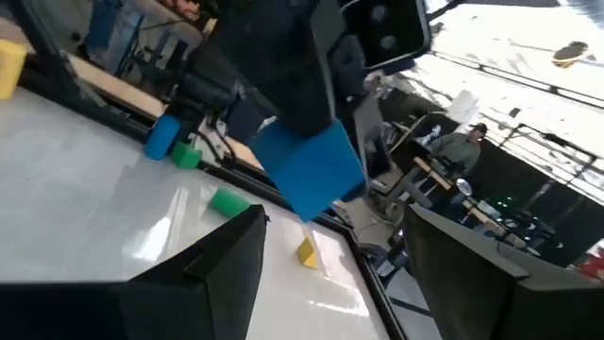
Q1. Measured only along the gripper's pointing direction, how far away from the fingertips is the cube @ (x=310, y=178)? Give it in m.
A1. Roughly 0.020 m ahead of the tips.

